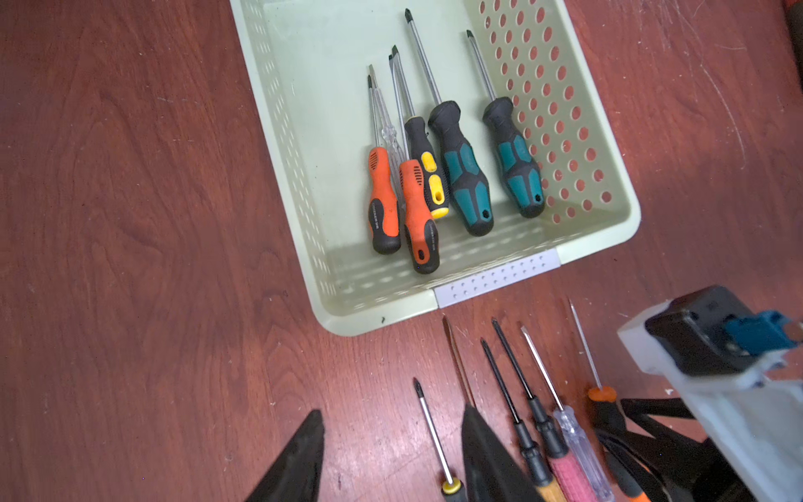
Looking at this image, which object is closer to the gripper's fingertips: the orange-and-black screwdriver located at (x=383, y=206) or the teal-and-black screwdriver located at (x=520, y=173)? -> orange-and-black screwdriver
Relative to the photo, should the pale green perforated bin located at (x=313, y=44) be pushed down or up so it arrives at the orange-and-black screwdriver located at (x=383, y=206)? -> down
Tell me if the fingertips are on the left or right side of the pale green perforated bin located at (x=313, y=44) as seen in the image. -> right
